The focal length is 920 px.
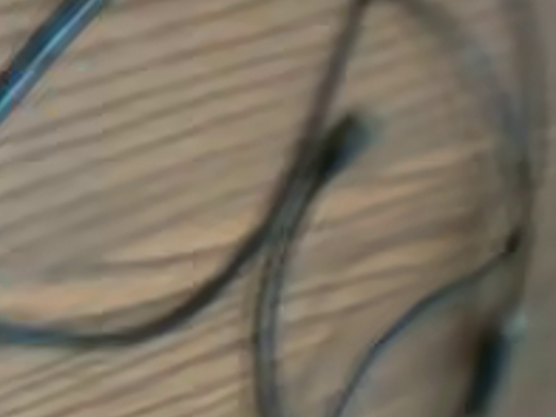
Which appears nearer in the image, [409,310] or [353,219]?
[353,219]

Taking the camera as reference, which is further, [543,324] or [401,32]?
[543,324]

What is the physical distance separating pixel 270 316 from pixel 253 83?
0.074m

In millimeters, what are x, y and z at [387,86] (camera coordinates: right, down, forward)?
(38, -44, 361)

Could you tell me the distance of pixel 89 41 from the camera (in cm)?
24.2

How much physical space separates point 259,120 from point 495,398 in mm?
202

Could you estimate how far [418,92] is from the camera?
37.9 cm

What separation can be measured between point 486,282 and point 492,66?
0.093 metres

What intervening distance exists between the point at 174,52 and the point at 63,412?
10.7cm

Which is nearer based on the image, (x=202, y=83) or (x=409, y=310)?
(x=202, y=83)

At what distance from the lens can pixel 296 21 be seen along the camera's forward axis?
31.6 cm

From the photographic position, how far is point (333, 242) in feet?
1.084

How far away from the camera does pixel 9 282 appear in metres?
0.218

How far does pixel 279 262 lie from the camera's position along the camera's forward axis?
306mm

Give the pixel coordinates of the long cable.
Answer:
(21,72)

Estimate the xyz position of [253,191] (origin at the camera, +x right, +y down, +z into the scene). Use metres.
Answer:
(-0.009, -0.005, 0.296)

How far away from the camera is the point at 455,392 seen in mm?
400

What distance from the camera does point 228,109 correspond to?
28.7cm
